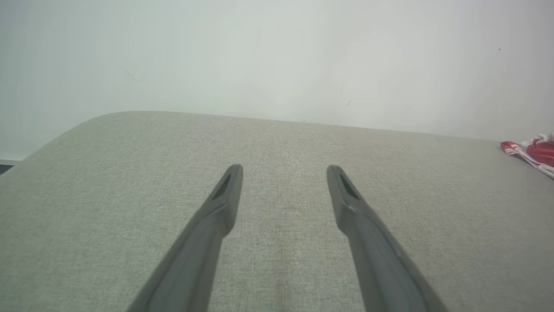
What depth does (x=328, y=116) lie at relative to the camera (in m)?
0.61

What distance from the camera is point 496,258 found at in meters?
0.19

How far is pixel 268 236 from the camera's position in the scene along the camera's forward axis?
0.620 ft

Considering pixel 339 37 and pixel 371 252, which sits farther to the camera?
pixel 339 37

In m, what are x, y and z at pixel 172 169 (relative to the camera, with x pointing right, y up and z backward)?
(-0.126, -0.023, -0.253)

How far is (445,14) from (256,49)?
46.4 centimetres

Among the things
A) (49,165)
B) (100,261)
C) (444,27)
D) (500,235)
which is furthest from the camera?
(444,27)

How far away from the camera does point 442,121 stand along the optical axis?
2.094ft

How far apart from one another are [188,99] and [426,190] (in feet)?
1.80

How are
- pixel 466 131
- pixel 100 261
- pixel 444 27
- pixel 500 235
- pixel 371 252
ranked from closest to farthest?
pixel 371 252 → pixel 100 261 → pixel 500 235 → pixel 444 27 → pixel 466 131

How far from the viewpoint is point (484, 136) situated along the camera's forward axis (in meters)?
0.68

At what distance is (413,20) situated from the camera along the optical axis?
489 millimetres

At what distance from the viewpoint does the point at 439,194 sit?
26.1 cm

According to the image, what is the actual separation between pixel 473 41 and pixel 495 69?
126 mm

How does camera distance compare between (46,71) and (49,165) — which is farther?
(46,71)

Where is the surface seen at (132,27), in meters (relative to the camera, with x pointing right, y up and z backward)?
(-0.328, 0.280, -0.466)

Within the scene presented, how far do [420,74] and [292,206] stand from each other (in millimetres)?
571

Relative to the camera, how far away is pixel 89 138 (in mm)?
310

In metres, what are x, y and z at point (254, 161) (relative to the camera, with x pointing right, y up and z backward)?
(-0.028, -0.015, -0.276)

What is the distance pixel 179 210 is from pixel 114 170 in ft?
0.37

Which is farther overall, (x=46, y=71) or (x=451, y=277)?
(x=46, y=71)

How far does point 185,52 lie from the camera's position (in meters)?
0.50
